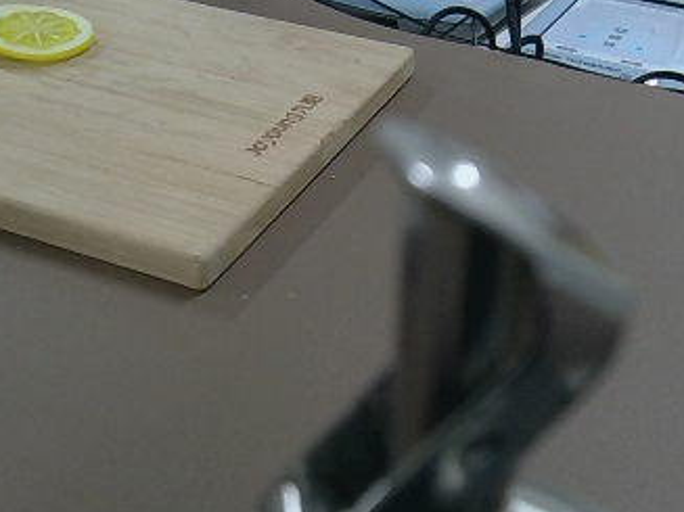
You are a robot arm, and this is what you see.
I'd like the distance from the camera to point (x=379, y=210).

45.3 cm

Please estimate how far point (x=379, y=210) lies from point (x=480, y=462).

32.6 cm

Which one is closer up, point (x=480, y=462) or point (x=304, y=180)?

point (x=480, y=462)

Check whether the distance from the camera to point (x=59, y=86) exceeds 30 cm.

yes

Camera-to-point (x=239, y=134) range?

47.3 cm

